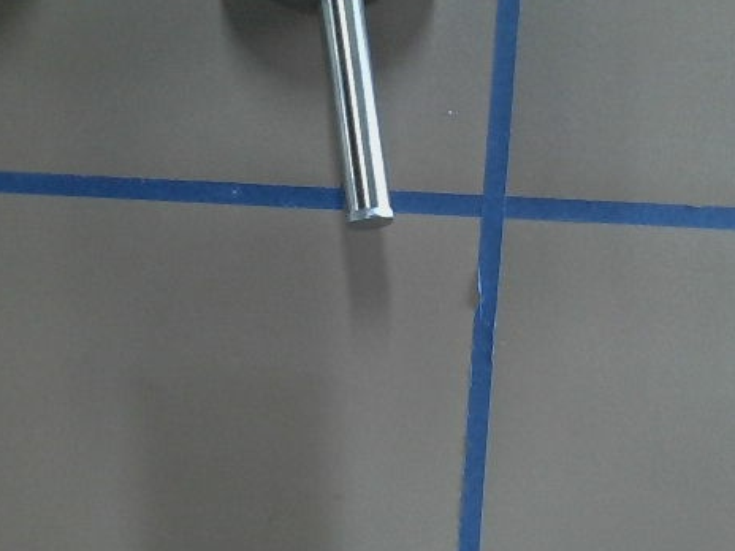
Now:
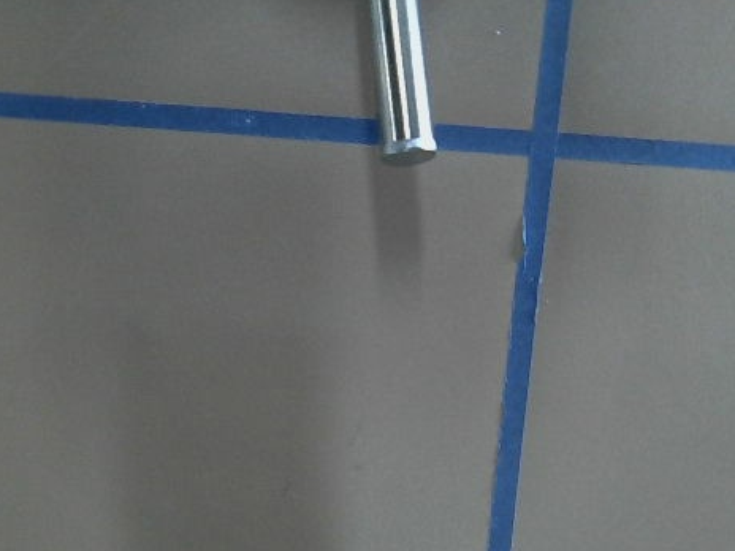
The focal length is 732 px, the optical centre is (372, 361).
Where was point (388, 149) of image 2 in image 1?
[352, 217]
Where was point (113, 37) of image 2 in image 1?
[116, 123]
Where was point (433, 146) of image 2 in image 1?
[390, 213]
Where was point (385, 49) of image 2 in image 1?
[348, 133]
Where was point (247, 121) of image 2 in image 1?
[234, 192]
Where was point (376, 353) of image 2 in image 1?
[351, 393]
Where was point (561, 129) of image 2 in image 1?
[508, 193]
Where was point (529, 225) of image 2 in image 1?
[484, 277]
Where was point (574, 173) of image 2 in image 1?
[521, 231]
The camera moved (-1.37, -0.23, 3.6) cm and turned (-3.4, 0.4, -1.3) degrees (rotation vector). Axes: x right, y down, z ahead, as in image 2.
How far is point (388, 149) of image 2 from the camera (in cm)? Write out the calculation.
Match in image 1: (352, 217)
Lens distortion: small
Corrected for the turn = (352, 217) rotated by (3.4, -0.4, 1.3) degrees = (350, 171)
Parallax in x = 350 - 388 = -38 px
Pixels from centre = 350 - 372 = -22 px
Depth = (focal length · move right - pixels from centre · move ahead) / parallax = (732 · (-1.37) - (-22) · 3.6) / (-38) = (-1002.84 - (-79.2)) / (-38) = -923.64 / (-38) = 24.3 cm
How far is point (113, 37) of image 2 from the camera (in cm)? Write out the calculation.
Match in image 1: (116, 123)
Lens distortion: small
Corrected for the turn = (116, 123) rotated by (3.4, -0.4, 1.3) degrees = (111, 67)
Parallax in y = 67 - 37 = 30 px
Pixels from centre = 67 - 361 = -294 px
Depth = (focal length · move down - pixels from centre · move ahead) / parallax = (732 · (-0.23) - (-294) · 3.6) / 30 = (-168.36 - (-1058.4)) / 30 = 890.04 / 30 = 29.7 cm
